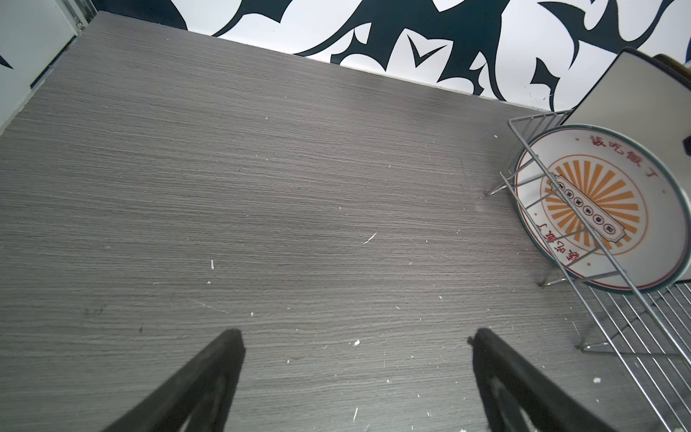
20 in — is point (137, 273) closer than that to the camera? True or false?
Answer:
true
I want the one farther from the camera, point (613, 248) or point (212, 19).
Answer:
point (212, 19)
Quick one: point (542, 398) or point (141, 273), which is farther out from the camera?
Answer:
point (141, 273)
